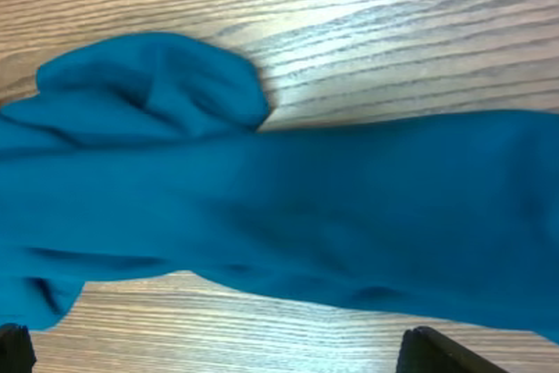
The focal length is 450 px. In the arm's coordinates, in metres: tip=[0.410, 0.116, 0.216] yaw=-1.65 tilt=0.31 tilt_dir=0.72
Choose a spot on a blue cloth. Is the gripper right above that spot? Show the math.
Blue cloth: pixel (476, 219)
Spot straight below the gripper: (287, 173)
Error right in the image ≈ 0.111 m
Error up in the image ≈ -0.020 m
Image right, in the arm's axes = (cos(yaw), sin(yaw)) = (cos(-1.65), sin(-1.65)) = (-0.079, -0.997)
Image up, in the arm's axes = (-sin(yaw), cos(yaw)) = (0.997, -0.079)
Move = error right × image right + error up × image up = 0.111 × (-0.079, -0.997) + (-0.020) × (0.997, -0.079) = (-0.029, -0.109) m
Target = tip + move = (0.410, 0.116) + (-0.029, -0.109) = (0.381, 0.007) m
Length of the move = √((-0.029)² + (-0.109)²) = 0.113 m
Lined up (within 0.02 m)? 0.113 ≥ 0.02, so no
